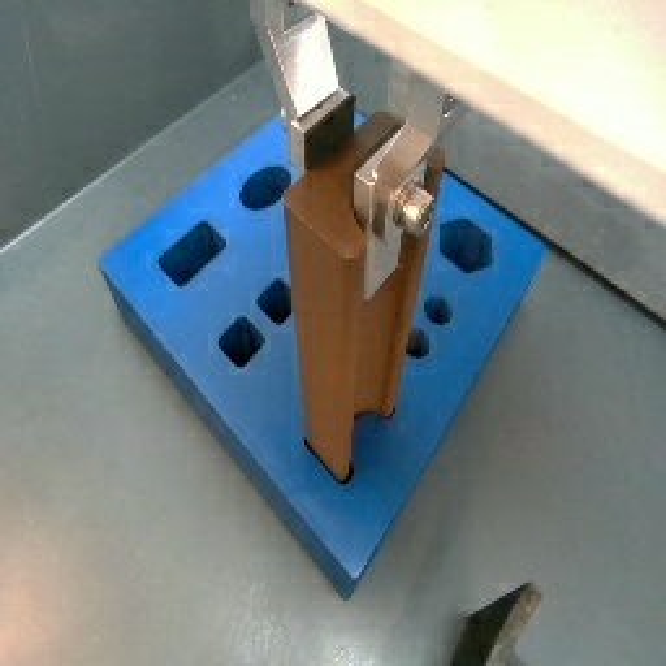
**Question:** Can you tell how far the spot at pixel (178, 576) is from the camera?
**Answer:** 23.7 centimeters

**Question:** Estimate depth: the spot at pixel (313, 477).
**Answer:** 21.7 centimeters

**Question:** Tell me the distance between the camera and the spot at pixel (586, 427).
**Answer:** 29.0 centimeters

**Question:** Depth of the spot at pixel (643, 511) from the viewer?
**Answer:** 26.5 centimeters

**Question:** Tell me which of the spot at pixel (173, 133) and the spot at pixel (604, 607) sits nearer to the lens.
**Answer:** the spot at pixel (604, 607)

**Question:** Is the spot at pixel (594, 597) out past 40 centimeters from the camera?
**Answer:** nope

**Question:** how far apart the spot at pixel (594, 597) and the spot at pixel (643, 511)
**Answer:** 6.2 centimeters

